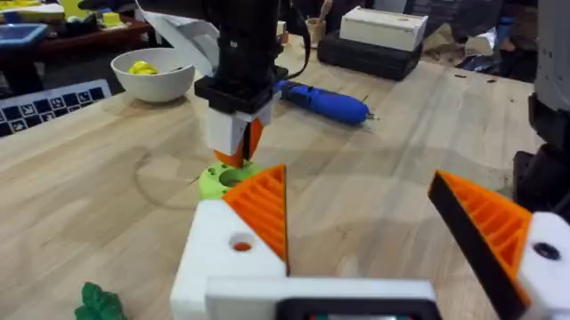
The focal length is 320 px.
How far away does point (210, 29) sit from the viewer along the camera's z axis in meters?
0.369

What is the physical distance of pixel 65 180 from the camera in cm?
43.3

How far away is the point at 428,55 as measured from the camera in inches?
37.34

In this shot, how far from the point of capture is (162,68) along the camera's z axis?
66.7 centimetres

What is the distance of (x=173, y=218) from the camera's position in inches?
15.23

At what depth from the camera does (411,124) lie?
0.597m

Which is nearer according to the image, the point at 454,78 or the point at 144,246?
the point at 144,246

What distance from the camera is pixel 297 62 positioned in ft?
2.811

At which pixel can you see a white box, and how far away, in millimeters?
(384, 26), 769 millimeters

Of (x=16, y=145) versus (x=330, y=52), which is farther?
(x=330, y=52)

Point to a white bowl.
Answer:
[153, 73]

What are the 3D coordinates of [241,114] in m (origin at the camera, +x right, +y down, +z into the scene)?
(-0.042, -0.051, 0.334)

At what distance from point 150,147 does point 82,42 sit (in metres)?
1.098

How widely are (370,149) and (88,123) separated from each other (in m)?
0.479

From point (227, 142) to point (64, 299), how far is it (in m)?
0.214

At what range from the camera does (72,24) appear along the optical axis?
1.283m

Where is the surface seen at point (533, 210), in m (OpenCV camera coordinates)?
(0.307, 0.058, 0.397)

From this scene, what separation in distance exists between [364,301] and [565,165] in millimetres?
403

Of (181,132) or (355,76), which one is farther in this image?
(355,76)
